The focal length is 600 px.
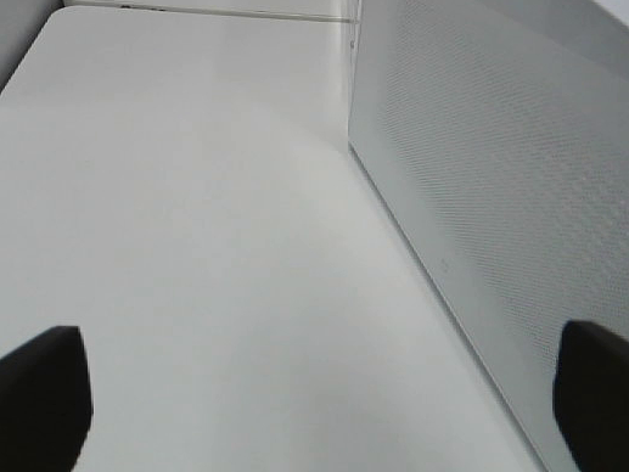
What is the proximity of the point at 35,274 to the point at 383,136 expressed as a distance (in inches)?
11.02

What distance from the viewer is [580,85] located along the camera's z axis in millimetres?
255

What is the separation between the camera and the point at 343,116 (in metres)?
0.569

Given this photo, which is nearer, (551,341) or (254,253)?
(551,341)

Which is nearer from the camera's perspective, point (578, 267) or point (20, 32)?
point (578, 267)

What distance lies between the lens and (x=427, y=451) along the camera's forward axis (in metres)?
0.366

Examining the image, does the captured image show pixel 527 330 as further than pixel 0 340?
No

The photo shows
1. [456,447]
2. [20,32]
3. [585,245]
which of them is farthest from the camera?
[20,32]

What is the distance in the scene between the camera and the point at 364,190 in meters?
0.506

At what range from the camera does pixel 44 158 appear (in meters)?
0.528

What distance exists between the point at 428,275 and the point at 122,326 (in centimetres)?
22.2

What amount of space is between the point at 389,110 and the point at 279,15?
0.300 metres

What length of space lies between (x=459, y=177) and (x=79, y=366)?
0.961 feet

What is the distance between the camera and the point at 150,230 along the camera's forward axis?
0.476 m

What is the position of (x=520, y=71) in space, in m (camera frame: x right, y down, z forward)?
(0.101, -0.081, 0.291)

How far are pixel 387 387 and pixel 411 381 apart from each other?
0.017 m

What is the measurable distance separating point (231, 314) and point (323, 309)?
0.064 metres

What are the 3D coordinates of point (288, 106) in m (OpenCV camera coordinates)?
(-0.025, -0.126, 0.577)

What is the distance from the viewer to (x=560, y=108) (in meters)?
0.271

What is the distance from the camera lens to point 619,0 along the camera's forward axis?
23.5 cm

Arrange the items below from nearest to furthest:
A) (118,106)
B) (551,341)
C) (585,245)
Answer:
(585,245) → (551,341) → (118,106)

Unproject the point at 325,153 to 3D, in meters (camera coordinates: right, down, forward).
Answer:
(0.010, -0.074, 0.535)

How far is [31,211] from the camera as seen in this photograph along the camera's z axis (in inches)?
19.20
